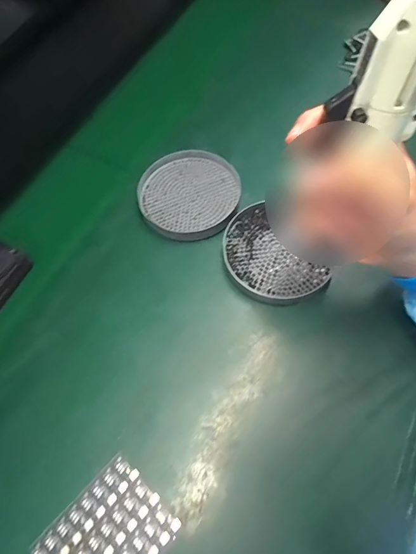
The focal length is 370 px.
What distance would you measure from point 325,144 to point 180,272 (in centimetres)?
21.7

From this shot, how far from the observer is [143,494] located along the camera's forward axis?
30.3cm

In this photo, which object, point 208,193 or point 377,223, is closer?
point 377,223

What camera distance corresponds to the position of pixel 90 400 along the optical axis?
1.233 feet

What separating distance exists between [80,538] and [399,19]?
1.325ft

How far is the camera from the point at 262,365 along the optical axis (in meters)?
0.345

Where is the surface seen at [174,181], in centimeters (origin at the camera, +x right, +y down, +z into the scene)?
(-3.9, -11.3, 43.5)

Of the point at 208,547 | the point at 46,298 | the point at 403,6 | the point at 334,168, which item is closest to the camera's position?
the point at 403,6

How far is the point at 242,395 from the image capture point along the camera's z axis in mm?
332

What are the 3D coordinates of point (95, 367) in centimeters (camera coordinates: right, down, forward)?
(-11.9, 9.6, 38.9)

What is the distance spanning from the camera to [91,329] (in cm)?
40.0

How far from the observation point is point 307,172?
0.243m

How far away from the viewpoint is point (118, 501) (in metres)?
0.305

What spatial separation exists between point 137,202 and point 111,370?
18.7 centimetres

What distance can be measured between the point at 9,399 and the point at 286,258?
31.0 cm

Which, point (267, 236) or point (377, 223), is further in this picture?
point (267, 236)

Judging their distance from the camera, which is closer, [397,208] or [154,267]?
[397,208]

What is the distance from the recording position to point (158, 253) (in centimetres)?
40.6

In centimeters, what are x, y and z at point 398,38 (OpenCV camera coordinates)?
(9.4, -11.8, 18.2)

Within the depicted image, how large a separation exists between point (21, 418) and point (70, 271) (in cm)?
15.4

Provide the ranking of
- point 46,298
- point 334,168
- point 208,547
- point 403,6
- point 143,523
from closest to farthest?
point 403,6
point 334,168
point 143,523
point 208,547
point 46,298

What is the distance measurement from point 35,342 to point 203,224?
8.61 inches

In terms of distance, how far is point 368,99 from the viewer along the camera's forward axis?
0.205 meters
